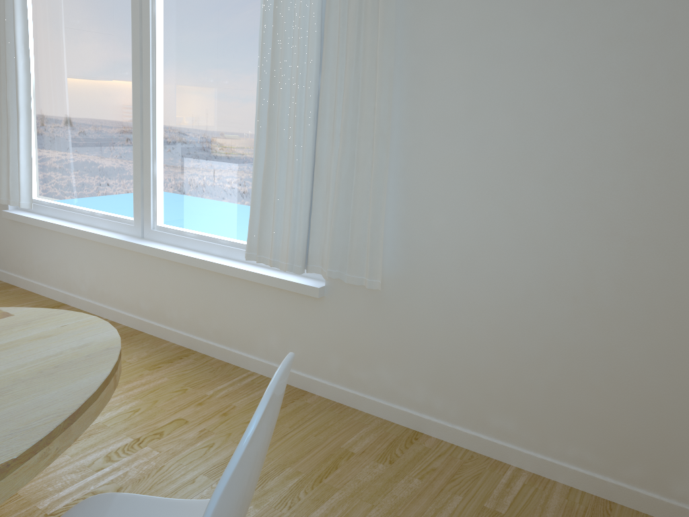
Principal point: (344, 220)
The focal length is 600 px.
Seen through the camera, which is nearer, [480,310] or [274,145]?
[480,310]

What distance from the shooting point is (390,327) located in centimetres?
260

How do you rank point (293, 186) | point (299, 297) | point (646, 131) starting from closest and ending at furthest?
point (646, 131) < point (293, 186) < point (299, 297)

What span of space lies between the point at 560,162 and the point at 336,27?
107 cm

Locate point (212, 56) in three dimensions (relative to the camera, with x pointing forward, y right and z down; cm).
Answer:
(310, -69, -86)

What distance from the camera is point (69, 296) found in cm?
391

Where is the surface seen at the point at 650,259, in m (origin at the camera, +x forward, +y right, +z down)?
(2.01, 1.03, 0.13)

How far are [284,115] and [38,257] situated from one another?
7.94ft

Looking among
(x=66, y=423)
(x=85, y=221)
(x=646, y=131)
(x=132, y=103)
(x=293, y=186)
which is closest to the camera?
(x=66, y=423)

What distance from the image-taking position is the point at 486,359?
2374 mm

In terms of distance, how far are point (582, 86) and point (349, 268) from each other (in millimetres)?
1163

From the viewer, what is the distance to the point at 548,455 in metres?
2.28

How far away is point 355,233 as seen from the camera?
8.34 feet

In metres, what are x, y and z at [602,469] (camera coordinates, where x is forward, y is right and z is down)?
(2.18, 0.94, 0.91)

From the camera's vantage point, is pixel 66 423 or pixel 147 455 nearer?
pixel 66 423

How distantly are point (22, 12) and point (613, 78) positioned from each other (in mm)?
3530

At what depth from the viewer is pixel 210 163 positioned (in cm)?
320

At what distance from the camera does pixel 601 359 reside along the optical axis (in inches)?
84.0

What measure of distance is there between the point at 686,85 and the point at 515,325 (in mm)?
1017

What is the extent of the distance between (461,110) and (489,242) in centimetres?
53

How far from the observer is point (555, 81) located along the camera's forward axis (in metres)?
2.10

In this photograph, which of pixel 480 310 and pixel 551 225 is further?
pixel 480 310

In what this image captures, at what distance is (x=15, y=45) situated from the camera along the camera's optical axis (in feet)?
12.4
